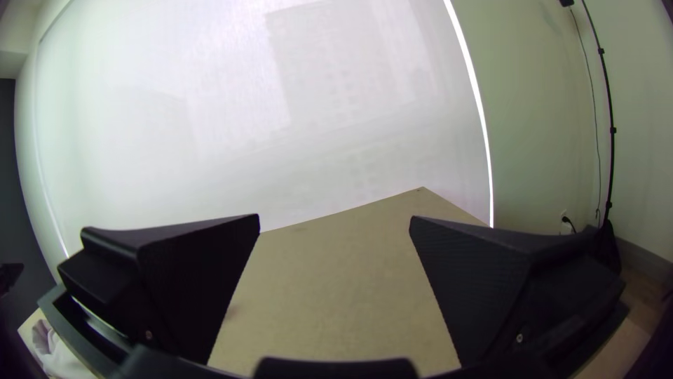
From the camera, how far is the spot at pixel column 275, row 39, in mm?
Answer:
Close to 542 millimetres.
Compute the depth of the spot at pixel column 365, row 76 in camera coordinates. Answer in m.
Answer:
That's 0.575 metres.
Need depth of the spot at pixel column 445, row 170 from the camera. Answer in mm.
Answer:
Looks like 626 millimetres.
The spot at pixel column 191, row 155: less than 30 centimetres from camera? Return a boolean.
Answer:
False
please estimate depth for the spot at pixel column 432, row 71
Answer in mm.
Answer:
Estimated at 593 millimetres.
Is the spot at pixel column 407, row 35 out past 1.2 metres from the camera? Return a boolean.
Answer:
False
